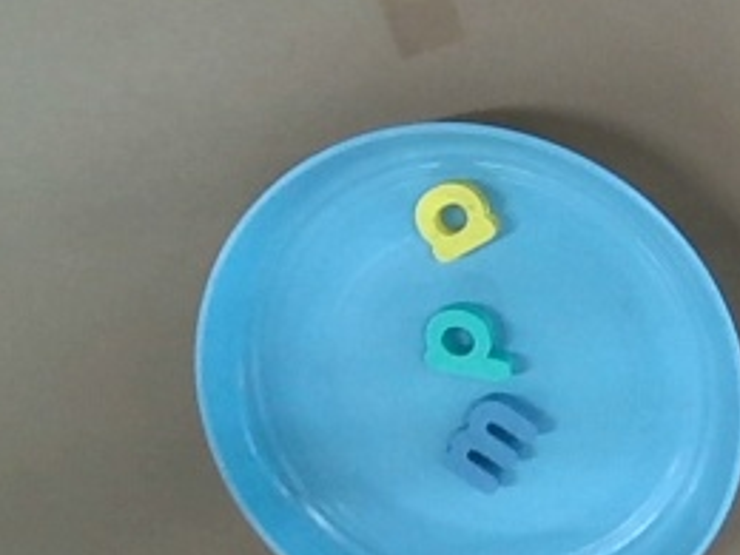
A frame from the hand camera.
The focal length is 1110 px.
(1) Give the depth of the spot at pixel column 72, row 499 relative to the camera. Answer in mm.
Solution: 474 millimeters
(2) From this vantage point, how far off is the blue plate located at column 325, row 371 in mm?
Solution: 410 millimeters
(3) how far away is the spot at pixel column 115, row 371 from the camera in this shot
Answer in mm.
Solution: 448 millimeters
(4) Range to the spot at pixel column 502, row 334 in mm?
Solution: 387 millimeters
(5) Is the spot at pixel column 522, row 237 less than 700 millimeters from the camera? True or false?
Solution: true
